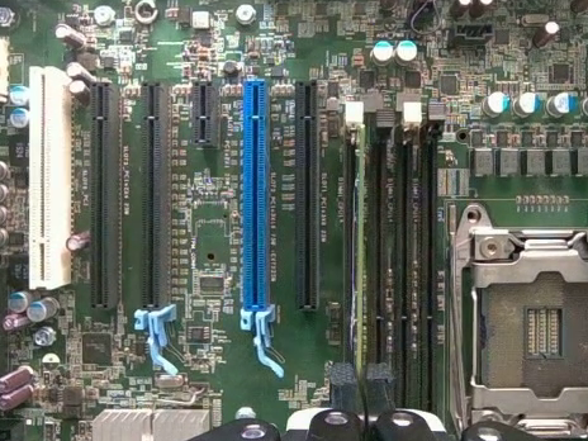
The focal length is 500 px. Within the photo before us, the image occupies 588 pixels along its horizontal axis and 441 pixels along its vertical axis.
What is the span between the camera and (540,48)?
0.196 m

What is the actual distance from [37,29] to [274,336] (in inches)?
6.40

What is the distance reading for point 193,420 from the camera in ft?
0.691

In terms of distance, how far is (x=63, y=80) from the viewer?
0.204 metres

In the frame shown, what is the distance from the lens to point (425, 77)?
200mm

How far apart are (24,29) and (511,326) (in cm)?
23.7

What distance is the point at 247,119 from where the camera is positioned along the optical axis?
0.199 metres

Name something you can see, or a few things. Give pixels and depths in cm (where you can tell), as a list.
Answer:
- steel-framed socket [546,321]: 19.9 cm
- finned heat sink [151,431]: 21.0 cm
- ram [360,251]

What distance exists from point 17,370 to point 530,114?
236 mm

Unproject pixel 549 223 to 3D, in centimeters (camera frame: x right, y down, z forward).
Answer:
(10.6, 0.2, 19.9)

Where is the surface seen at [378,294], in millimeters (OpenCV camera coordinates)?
(35, 30, 204)

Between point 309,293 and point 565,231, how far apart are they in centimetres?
10.8

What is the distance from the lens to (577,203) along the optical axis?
19.7 cm

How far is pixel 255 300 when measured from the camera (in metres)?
0.204

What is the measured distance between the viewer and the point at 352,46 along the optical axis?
20.2 centimetres
